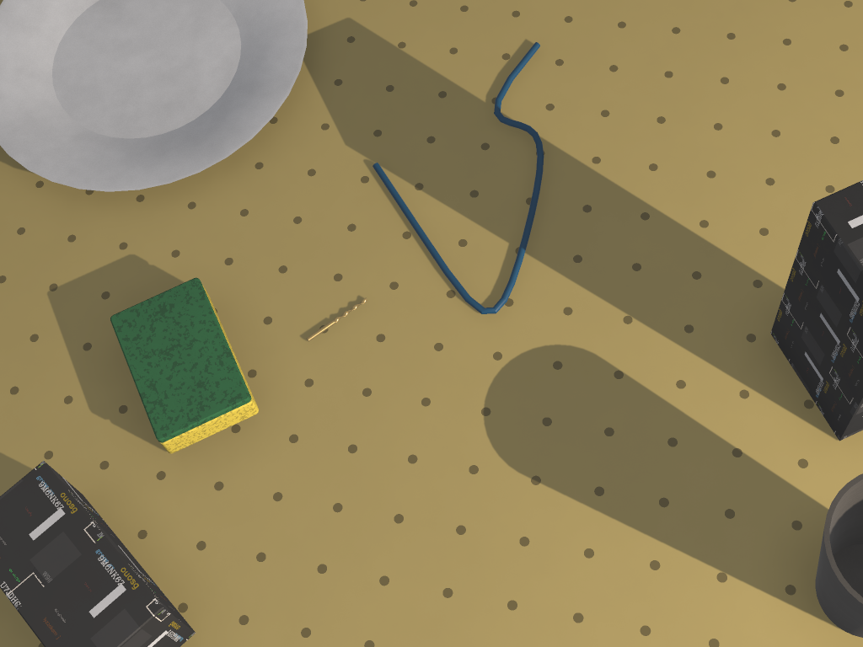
[request] gripper aperture needed for the sponge located at (x=183, y=366)? Measure in inches. No need to be exact. Say it as you would aloud.
[reply] Three inches.
[request] I need the length of the sponge located at (x=183, y=366). Measure in inches. No need to be exact. Say it as you would aloud.
[reply] Four inches.
[request] What's the range from the camera to the sponge located at (x=183, y=366)? Measure in inches. No need to be exact. Say it as you would aloud.
[reply] Thirty-four inches.
